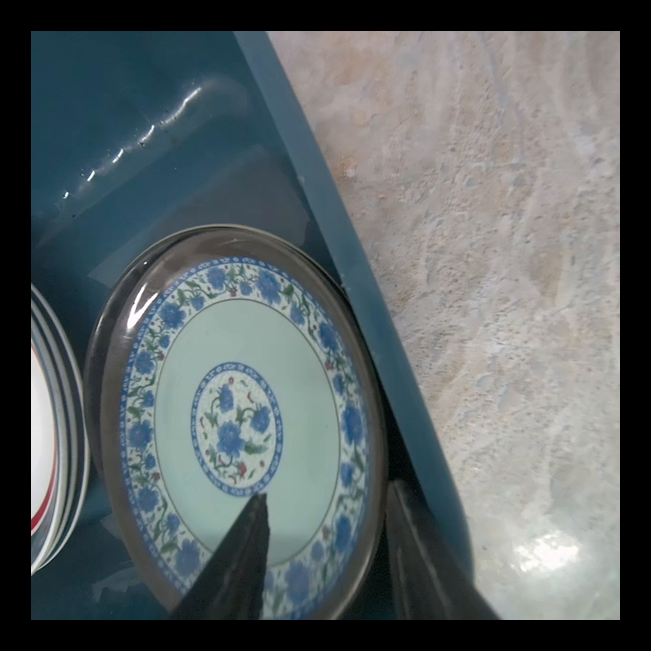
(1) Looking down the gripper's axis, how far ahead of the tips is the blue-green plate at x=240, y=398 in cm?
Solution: 5.5 centimetres
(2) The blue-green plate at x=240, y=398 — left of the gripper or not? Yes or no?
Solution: yes
